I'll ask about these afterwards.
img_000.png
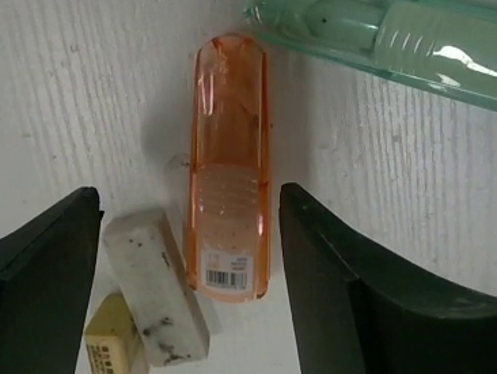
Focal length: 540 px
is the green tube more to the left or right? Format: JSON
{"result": "right"}

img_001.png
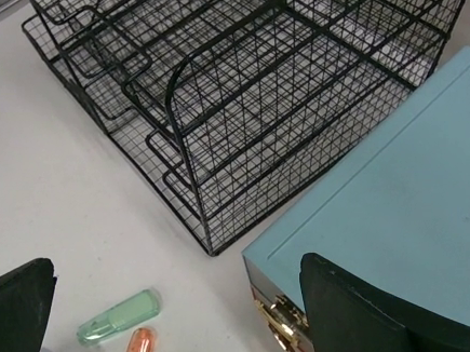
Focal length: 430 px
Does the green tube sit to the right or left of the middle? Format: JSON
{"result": "left"}

